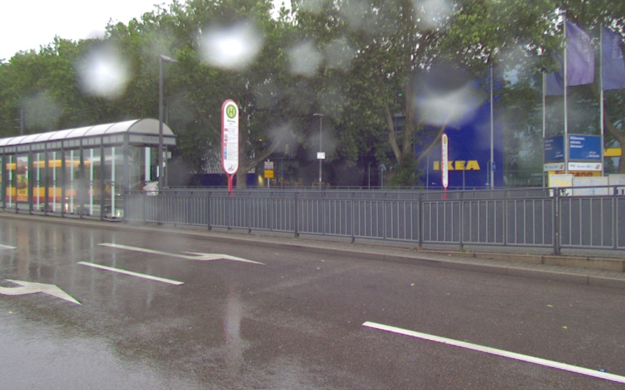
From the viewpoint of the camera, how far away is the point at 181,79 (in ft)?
130

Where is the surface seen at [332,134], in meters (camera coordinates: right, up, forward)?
(1.77, 5.36, 45.34)

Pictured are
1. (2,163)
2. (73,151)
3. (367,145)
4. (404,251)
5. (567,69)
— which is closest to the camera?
(404,251)

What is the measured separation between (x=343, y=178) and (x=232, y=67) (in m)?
24.1

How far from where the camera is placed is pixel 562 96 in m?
36.3

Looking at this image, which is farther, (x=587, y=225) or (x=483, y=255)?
(x=483, y=255)

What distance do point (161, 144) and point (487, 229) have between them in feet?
36.1

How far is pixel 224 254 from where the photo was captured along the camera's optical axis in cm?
1187

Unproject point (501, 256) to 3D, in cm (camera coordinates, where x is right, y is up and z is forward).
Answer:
(284, -90, 768)

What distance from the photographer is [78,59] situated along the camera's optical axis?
51.4 meters

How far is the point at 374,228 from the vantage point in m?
9.27

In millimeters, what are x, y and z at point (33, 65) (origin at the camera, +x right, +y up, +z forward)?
(-31572, 14343, 55485)

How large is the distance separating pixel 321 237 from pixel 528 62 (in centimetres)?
2186

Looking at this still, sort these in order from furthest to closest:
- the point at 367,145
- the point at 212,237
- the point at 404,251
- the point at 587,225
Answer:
the point at 367,145, the point at 212,237, the point at 404,251, the point at 587,225

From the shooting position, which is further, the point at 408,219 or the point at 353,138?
the point at 353,138

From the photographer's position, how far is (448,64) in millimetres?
29743

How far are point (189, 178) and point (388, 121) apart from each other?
1813 inches

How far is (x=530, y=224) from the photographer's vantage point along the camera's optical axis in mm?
7520

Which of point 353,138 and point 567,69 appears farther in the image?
point 353,138

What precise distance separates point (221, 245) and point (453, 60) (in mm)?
20562

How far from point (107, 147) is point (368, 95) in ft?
57.6

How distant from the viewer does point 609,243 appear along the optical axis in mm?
6905

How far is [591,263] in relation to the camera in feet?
22.7
